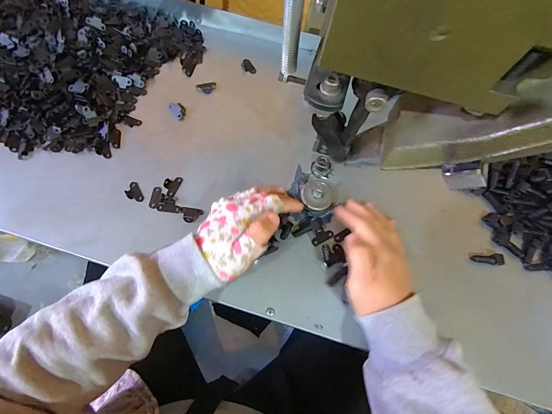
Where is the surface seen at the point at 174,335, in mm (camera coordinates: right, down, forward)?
(-191, 243, 541)

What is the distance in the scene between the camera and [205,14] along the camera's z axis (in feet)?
1.565

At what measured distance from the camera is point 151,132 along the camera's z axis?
40.3cm

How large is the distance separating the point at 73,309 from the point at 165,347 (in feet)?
1.067

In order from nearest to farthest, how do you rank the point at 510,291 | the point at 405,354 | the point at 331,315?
the point at 405,354 < the point at 331,315 < the point at 510,291

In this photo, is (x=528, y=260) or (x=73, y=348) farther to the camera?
(x=528, y=260)

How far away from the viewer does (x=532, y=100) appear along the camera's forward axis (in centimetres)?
16.0

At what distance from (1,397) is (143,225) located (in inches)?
7.64

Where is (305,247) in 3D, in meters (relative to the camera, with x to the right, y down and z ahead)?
(0.035, 0.050, 0.359)

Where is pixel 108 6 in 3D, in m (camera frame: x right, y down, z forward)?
(-0.259, -0.306, 0.459)

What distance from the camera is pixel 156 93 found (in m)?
0.428

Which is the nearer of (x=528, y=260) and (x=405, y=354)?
(x=405, y=354)

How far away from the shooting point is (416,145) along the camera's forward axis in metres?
0.203

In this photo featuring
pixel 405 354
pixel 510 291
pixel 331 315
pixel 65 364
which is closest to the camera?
pixel 65 364

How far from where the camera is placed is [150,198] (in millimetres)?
368

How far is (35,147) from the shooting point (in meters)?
0.383

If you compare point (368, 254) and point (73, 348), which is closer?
point (73, 348)

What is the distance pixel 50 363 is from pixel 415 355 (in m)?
0.310

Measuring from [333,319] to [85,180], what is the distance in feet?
1.152

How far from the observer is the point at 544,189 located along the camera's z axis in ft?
1.298

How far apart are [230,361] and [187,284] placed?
414 millimetres

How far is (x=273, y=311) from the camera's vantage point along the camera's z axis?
33.2 centimetres

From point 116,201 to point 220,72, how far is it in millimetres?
242
